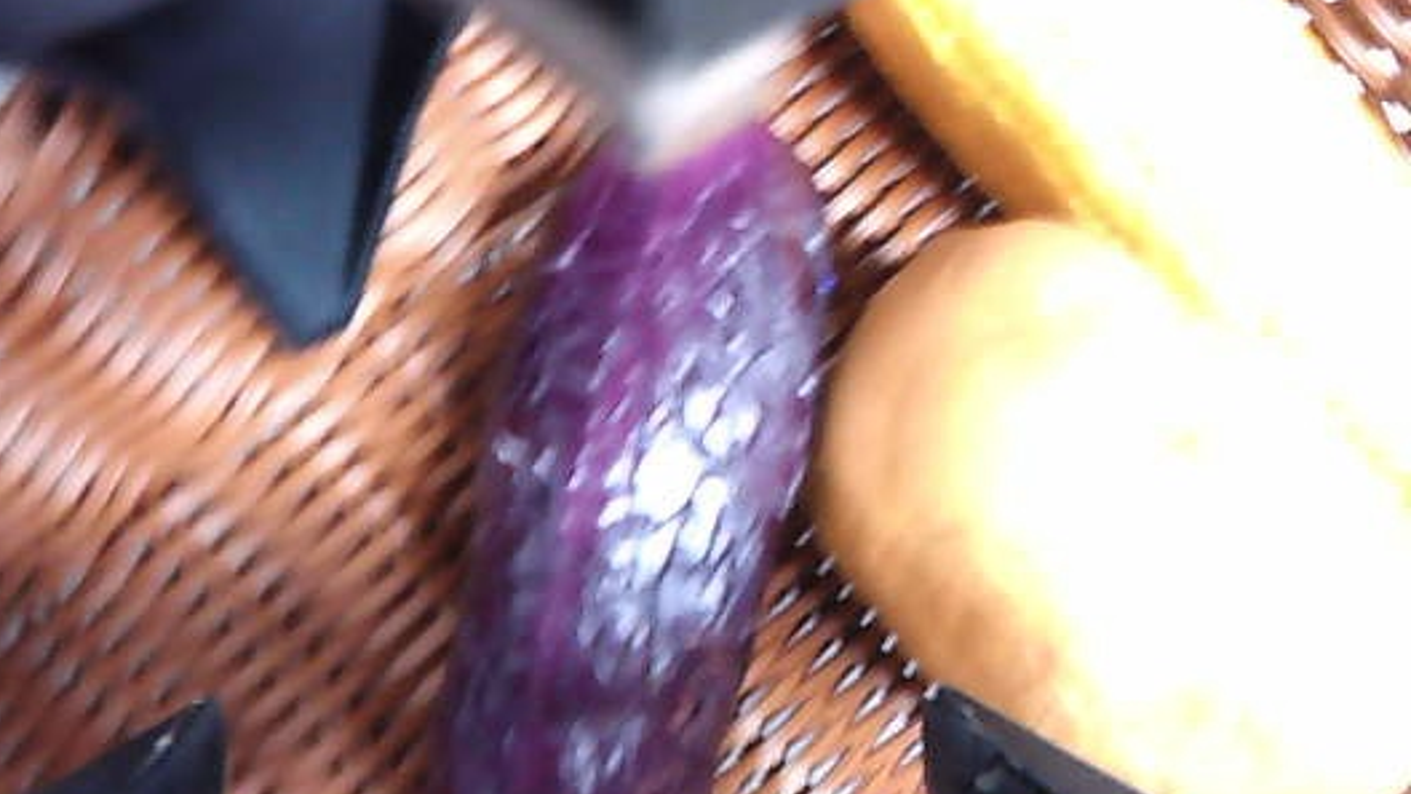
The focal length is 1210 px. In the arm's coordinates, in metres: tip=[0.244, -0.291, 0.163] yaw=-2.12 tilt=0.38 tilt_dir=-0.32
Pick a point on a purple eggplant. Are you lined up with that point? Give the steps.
Purple eggplant: at (642, 466)
Where the gripper would land: (575, 733)
Error right in the picture: about 0.008 m
Error up in the picture: about 0.029 m
Picture right, in the arm's axes = (cos(yaw), sin(yaw)) = (cos(-2.12), sin(-2.12)) = (-0.522, -0.853)
Picture up, in the arm's axes = (-sin(yaw), cos(yaw)) = (0.853, -0.522)
Move = error right * picture right + error up * picture up = 0.008 * (-0.522, -0.853) + 0.029 * (0.853, -0.522) = (0.021, -0.022) m
New position = tip + move = (0.244, -0.291) + (0.021, -0.022) = (0.265, -0.313) m
Distance to move = sqrt(0.021^2 + (-0.022)^2) = 0.030 m
Lined up (within 0.02 m)? 0.030 >= 0.02, so no
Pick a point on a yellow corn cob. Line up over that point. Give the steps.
Yellow corn cob: at (1105, 57)
Where the gripper would land: (575, 733)
Error right in the picture: about 0.063 m
Error up in the picture: about 0.079 m
Picture right, in the arm's axes = (cos(yaw), sin(yaw)) = (cos(-2.12), sin(-2.12)) = (-0.522, -0.853)
Picture up, in the arm's axes = (-sin(yaw), cos(yaw)) = (0.853, -0.522)
Move = error right * picture right + error up * picture up = 0.063 * (-0.522, -0.853) + 0.079 * (0.853, -0.522) = (0.035, -0.095) m
New position = tip + move = (0.244, -0.291) + (0.035, -0.095) = (0.279, -0.386) m
Distance to move = sqrt(0.035^2 + (-0.095)^2) = 0.101 m
Lined up before moving (within 0.02 m)? 0.101 >= 0.02, so no
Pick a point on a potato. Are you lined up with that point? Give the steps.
Potato: at (1110, 525)
Where the gripper would land: (575, 733)
Error right in the picture: about 0.057 m
Error up in the picture: about 0.022 m
Picture right, in the arm's axes = (cos(yaw), sin(yaw)) = (cos(-2.12), sin(-2.12)) = (-0.522, -0.853)
Picture up, in the arm's axes = (-sin(yaw), cos(yaw)) = (0.853, -0.522)
Move = error right * picture right + error up * picture up = 0.057 * (-0.522, -0.853) + 0.022 * (0.853, -0.522) = (-0.011, -0.060) m
New position = tip + move = (0.244, -0.291) + (-0.011, -0.060) = (0.233, -0.351) m
Distance to move = sqrt((-0.011)^2 + (-0.060)^2) = 0.061 m
Lined up (within 0.02 m)? 0.061 >= 0.02, so no
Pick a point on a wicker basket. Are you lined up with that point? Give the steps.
Wicker basket: at (36, 501)
Where the gripper would land: (575, 733)
Error right in the picture: about -0.072 m
Error up in the picture: about 0.026 m
Picture right, in the arm's axes = (cos(yaw), sin(yaw)) = (cos(-2.12), sin(-2.12)) = (-0.522, -0.853)
Picture up, in the arm's axes = (-sin(yaw), cos(yaw)) = (0.853, -0.522)
Move = error right * picture right + error up * picture up = -0.072 * (-0.522, -0.853) + 0.026 * (0.853, -0.522) = (0.060, 0.048) m
New position = tip + move = (0.244, -0.291) + (0.060, 0.048) = (0.304, -0.243) m
Distance to move = sqrt(0.060^2 + 0.048^2) = 0.077 m
Lined up (within 0.02 m)? 0.077 >= 0.02, so no
